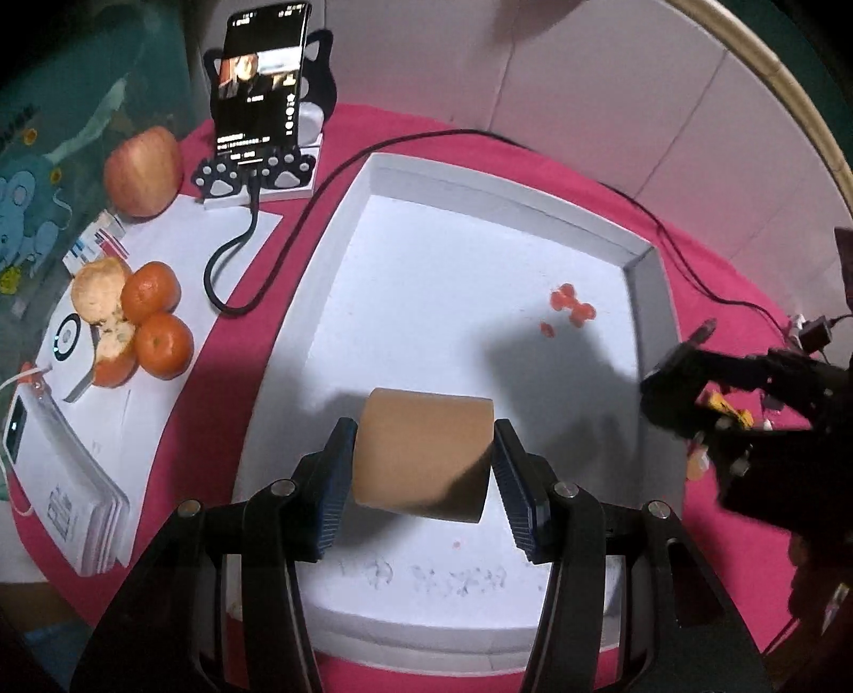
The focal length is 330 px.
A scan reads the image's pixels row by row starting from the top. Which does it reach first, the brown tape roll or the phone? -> the phone
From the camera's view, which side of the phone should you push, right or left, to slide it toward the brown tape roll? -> left
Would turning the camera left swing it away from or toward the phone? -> toward
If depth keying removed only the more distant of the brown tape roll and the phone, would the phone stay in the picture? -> no
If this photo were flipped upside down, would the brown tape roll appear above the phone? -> yes
